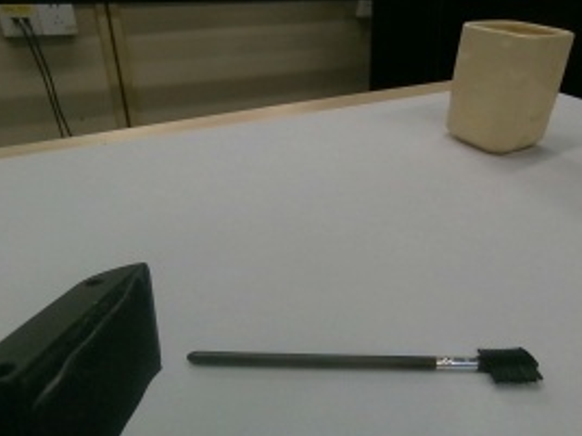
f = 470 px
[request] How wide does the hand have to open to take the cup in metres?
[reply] It's about 0.095m across.
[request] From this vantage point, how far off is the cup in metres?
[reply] Its depth is about 0.405m.
